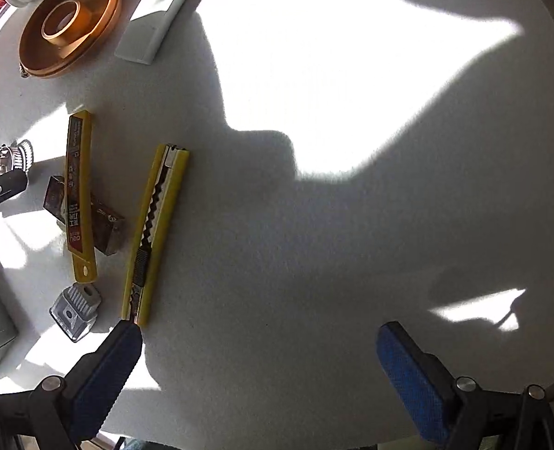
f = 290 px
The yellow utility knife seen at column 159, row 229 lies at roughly 145 mm from the camera.
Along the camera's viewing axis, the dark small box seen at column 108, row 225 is 145 mm out.
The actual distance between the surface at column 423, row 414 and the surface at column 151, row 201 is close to 153 mm.
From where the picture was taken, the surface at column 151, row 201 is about 142 mm away.
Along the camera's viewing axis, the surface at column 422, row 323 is 163 mm out.
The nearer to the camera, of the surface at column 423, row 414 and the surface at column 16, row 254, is the surface at column 423, row 414.
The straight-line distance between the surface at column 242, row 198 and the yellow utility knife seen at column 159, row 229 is 49 mm.
